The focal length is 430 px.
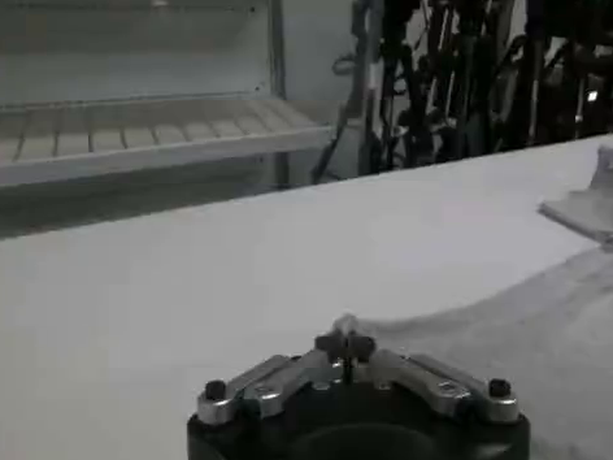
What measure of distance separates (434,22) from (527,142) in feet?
1.891

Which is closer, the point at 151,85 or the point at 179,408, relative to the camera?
the point at 179,408

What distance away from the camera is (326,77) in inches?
49.64

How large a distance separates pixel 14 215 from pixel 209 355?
1.026m

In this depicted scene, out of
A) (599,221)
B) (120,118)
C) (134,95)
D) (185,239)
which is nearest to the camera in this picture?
(185,239)

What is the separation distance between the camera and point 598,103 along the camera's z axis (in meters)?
1.395

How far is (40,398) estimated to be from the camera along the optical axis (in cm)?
24.4

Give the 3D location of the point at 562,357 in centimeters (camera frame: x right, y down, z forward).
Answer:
(17.1, 8.5, 27.7)

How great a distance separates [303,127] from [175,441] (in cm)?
81.1

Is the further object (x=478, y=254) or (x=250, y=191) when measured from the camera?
(x=250, y=191)

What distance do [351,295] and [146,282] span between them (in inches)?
6.42

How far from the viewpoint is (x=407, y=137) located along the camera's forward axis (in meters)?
1.103

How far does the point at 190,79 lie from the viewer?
1138mm

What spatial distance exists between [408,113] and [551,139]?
1.921ft

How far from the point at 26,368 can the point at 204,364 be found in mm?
108

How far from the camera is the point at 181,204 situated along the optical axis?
4.020ft

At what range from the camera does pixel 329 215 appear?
45.2 centimetres

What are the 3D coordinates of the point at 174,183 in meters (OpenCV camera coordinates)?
(-0.366, -0.128, 1.204)

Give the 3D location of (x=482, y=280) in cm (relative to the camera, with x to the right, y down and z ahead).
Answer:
(14.7, 4.2, 35.4)

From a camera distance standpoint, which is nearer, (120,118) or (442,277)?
(442,277)

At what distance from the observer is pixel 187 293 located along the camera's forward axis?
0.332 metres

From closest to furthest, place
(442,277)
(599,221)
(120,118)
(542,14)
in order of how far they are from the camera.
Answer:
1. (442,277)
2. (599,221)
3. (120,118)
4. (542,14)

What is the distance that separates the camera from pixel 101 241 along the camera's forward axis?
395 mm
